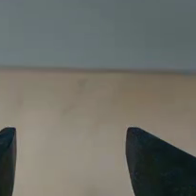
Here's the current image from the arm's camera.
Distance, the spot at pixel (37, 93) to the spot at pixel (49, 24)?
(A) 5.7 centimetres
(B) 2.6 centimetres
(A) 5.7 centimetres

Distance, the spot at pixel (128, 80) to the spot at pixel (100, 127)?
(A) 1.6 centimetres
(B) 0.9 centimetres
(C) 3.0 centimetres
(C) 3.0 centimetres

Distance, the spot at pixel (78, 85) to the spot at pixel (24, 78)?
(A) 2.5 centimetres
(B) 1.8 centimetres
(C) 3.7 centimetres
(C) 3.7 centimetres

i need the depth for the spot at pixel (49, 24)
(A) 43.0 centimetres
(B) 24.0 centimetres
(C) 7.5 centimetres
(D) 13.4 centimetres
(D) 13.4 centimetres

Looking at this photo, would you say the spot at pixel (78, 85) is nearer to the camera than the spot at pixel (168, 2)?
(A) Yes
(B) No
(B) No

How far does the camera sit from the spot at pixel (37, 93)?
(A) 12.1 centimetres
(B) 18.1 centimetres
(B) 18.1 centimetres

